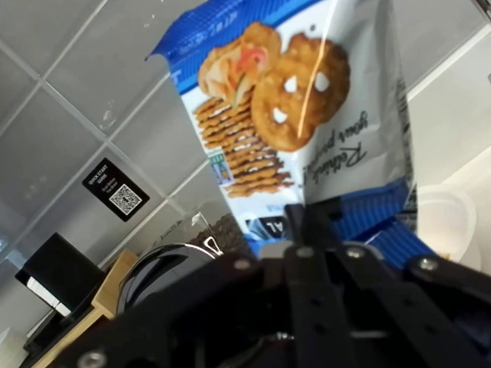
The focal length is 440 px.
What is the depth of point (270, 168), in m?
0.155
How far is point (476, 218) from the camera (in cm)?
34.1
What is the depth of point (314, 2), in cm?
13.4
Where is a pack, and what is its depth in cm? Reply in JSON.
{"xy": [292, 95], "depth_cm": 14.4}
